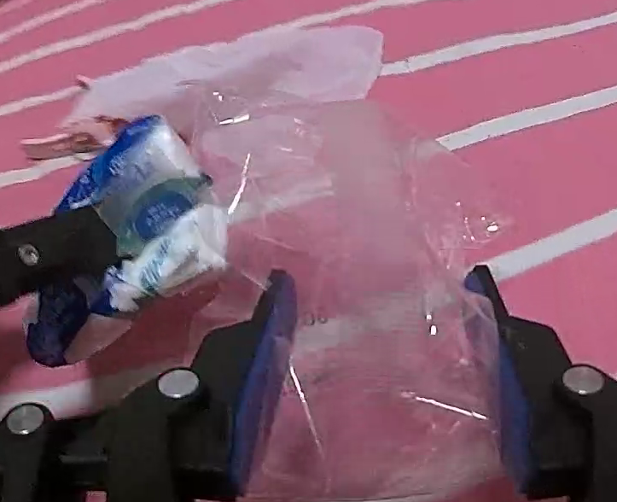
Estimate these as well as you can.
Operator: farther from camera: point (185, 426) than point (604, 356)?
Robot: No
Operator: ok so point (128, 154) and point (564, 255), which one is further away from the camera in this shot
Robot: point (564, 255)
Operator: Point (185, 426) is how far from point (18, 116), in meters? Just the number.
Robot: 0.291
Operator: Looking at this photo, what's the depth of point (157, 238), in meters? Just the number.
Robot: 0.137
